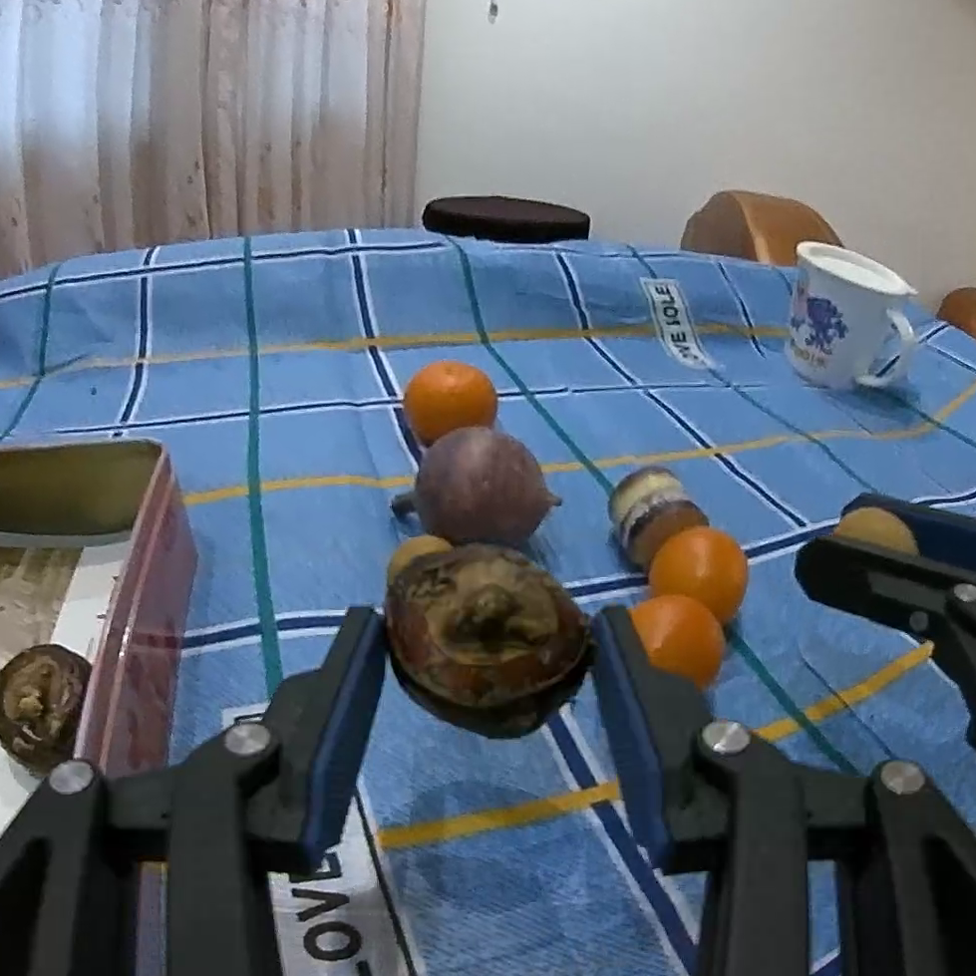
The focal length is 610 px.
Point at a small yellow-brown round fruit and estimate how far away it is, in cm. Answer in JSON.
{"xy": [872, 526], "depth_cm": 13.5}
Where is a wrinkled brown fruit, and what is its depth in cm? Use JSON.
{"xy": [485, 634], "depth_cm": 10.6}
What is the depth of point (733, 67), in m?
1.932
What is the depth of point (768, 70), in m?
1.895
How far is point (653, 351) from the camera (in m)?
0.432
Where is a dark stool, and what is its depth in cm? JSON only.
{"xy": [457, 216], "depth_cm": 195.9}
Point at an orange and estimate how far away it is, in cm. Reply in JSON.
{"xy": [701, 562], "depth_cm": 19.4}
